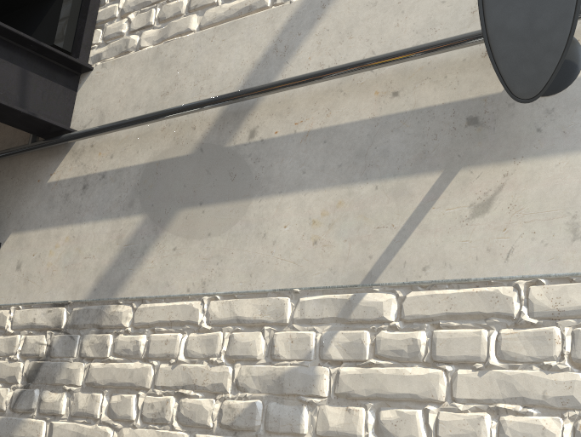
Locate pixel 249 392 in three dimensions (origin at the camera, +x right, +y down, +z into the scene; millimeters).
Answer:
(-90, 388, 1750)

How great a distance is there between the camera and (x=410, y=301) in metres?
1.54

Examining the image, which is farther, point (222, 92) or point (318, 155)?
point (222, 92)

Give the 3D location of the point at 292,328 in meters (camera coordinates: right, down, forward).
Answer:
(0.01, 0.24, 1.72)

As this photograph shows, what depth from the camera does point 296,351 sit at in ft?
5.56

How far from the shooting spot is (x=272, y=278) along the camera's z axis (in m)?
1.79

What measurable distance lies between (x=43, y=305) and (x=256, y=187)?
845 mm

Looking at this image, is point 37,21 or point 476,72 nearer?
point 476,72

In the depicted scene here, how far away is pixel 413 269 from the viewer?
156cm

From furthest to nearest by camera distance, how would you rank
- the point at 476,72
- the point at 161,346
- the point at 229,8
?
1. the point at 229,8
2. the point at 161,346
3. the point at 476,72

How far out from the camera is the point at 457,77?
1.60m

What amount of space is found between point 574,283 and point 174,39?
1.42m

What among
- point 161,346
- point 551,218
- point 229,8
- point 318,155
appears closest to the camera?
point 551,218

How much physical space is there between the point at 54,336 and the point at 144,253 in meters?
0.40

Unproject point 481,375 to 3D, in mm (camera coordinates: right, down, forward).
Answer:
(356, 290, 1414)

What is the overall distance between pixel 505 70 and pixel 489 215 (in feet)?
1.04

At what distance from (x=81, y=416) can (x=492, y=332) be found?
3.88 feet

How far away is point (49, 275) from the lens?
7.66 feet

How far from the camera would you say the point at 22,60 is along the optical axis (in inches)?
93.0

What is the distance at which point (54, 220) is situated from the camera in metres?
2.40

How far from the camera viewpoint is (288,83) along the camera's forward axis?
1841mm

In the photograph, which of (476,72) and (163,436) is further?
(163,436)

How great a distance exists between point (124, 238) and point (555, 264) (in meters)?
1.24
